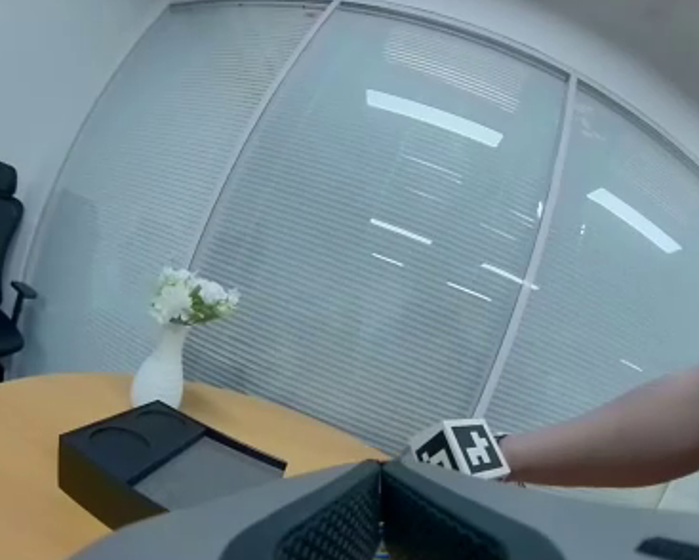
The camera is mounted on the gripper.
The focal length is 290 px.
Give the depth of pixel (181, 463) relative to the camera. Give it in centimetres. About 31.5 centimetres
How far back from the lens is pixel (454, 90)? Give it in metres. About 0.998 metres
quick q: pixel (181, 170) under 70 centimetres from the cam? No
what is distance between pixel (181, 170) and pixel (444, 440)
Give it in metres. About 1.238 metres
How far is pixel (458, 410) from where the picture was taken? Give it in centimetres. About 81.1 centimetres
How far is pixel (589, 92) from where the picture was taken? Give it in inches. About 37.6 inches
